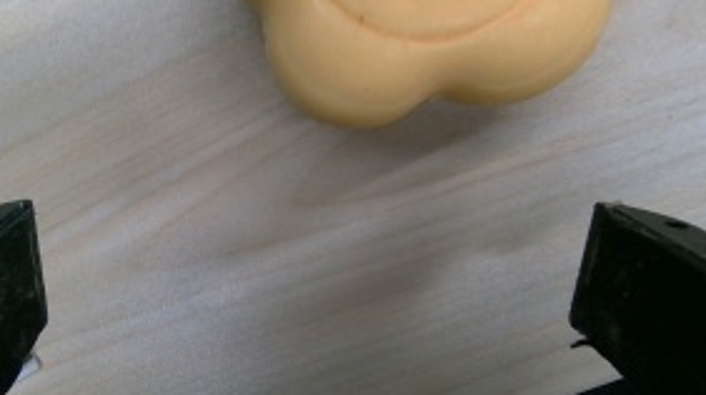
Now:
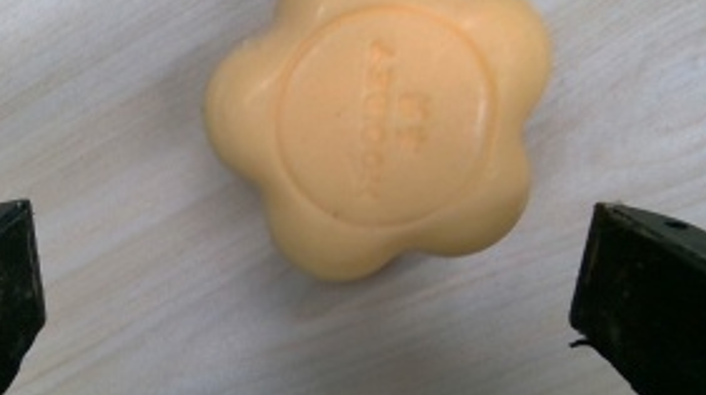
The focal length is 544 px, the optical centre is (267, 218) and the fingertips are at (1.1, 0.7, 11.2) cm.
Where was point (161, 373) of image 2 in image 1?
[132, 265]
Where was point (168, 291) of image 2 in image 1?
[145, 163]
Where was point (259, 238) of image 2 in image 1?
[257, 103]
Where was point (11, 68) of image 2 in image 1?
out of view
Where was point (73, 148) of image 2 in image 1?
out of view
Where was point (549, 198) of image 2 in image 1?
[611, 72]
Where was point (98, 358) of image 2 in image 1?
[58, 243]
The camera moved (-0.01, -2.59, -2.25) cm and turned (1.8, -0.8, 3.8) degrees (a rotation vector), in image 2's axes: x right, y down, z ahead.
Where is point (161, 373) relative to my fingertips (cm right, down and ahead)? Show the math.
Match in image 1: (132, 265)
Lens distortion: small
Without the rotation = (132, 265) rotated by (-1.8, 0.8, -3.8) degrees = (144, 291)
Parallax in y = 291 - 373 = -82 px
Pixels from centre = 291 - 218 = 73 px
Depth = (focal length * move down - pixels from centre * move ahead) / parallax = (544 * (-2.59) - 73 * (-2.25)) / (-82) = (-1408.96 - (-164.25)) / (-82) = -1244.71 / (-82) = 15.2 cm
Right of the camera = (x - centre x) * depth / focal length = (161 - 267) * 15.2 / 544 = -3.0 cm
Down from the camera = (y - centre y) * depth / focal length = (373 - 218) * 15.2 / 544 = 4.3 cm
From the fingertips = (right, down, depth) - fingertips = (-3.0, 4.3, 15.2) - (1.1, 0.7, 11.2) = (-4.1, 3.6, 4.0) cm
Would closing now pinch that exact spot? no
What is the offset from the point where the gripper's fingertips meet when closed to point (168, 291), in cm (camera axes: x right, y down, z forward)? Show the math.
Match in image 1: (145, 163)
Lens distortion: small
Without the rotation = (145, 163) rotated by (-1.8, 0.8, -3.8) degrees = (150, 188)
Parallax in y = 188 - 291 = -103 px
Pixels from centre = 188 - 218 = -30 px
Depth = (focal length * move down - pixels from centre * move ahead) / parallax = (544 * (-2.59) - (-30) * (-2.25)) / (-103) = (-1408.96 - 67.5) / (-103) = -1476.46 / (-103) = 14.3 cm
Right of the camera = (x - centre x) * depth / focal length = (168 - 267) * 14.3 / 544 = -2.6 cm
Down from the camera = (y - centre y) * depth / focal length = (291 - 218) * 14.3 / 544 = 1.9 cm
From the fingertips = (right, down, depth) - fingertips = (-2.6, 1.9, 14.3) - (1.1, 0.7, 11.2) = (-3.7, 1.2, 3.1) cm
Would closing now pinch that exact spot? no
